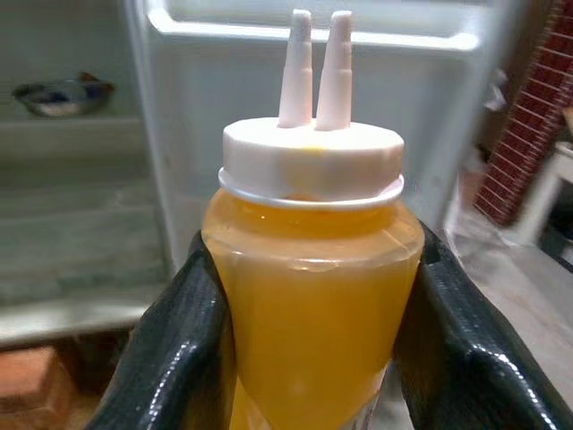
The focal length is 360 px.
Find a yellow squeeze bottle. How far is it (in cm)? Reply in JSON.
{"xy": [313, 239], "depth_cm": 6.2}
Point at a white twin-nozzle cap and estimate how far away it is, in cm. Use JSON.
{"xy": [295, 160], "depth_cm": 5.8}
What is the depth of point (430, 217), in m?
0.484
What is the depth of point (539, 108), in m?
1.266
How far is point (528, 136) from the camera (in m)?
1.317
